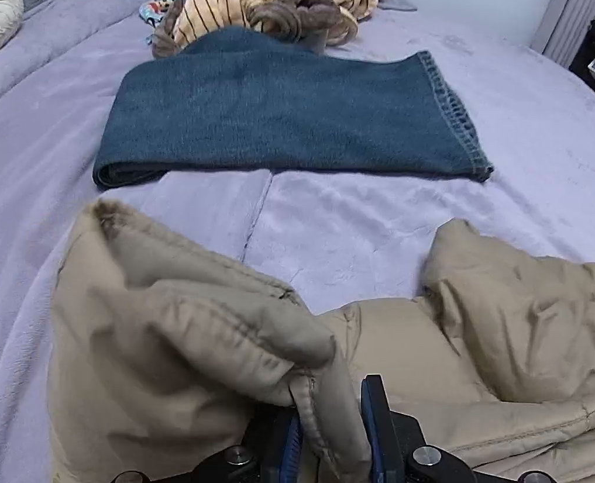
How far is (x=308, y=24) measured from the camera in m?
0.460

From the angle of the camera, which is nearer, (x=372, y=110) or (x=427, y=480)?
(x=427, y=480)

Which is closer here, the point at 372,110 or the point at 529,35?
the point at 372,110

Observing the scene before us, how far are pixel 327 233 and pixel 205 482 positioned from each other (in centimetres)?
25.8

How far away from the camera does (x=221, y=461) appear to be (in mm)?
66

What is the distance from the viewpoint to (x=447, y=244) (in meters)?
0.248

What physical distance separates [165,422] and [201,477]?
0.099 ft

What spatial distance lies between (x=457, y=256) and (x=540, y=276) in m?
0.076

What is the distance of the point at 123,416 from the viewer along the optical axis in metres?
0.086

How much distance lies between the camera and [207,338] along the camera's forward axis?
7.7 cm

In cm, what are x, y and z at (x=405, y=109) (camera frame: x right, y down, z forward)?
(12.7, -16.5, 41.0)

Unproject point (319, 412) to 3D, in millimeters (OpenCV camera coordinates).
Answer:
(5, 41, 80)

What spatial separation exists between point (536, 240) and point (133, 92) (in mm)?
493

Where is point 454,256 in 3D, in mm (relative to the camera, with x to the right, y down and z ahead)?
(110, 9, 238)

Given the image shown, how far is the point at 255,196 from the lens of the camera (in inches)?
12.82

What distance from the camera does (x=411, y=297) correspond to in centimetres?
27.4

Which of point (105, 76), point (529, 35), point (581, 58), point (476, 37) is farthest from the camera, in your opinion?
point (529, 35)

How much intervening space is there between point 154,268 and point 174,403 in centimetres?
4.0

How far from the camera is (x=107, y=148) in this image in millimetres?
331

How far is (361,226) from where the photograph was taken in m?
0.316

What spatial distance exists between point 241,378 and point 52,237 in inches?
11.18

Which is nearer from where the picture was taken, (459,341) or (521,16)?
(459,341)

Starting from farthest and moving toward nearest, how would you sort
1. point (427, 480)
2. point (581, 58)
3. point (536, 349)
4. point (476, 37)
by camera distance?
point (581, 58) → point (476, 37) → point (536, 349) → point (427, 480)
